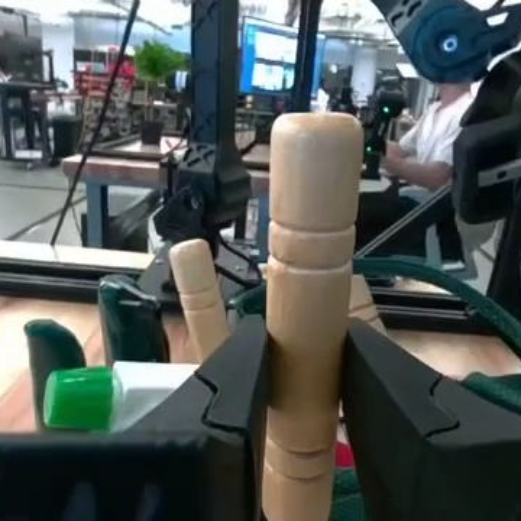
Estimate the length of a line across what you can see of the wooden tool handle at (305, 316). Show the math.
Real size ≈ 1.7 cm
Edge pixels: (267, 315), (348, 319)
Size in the image = √((348 - 267)² + (319 - 315)²) = 81 px
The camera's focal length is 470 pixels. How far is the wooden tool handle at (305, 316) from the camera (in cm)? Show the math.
Distance = focal length × real size / size in the image = 470 × 1.7 / 81 = 9.9 cm
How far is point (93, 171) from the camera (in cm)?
158.1
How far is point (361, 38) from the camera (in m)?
3.75
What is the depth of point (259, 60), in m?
2.76
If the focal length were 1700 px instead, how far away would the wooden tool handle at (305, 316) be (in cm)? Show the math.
Distance = focal length × real size / size in the image = 1700 × 1.7 / 81 = 35.7 cm
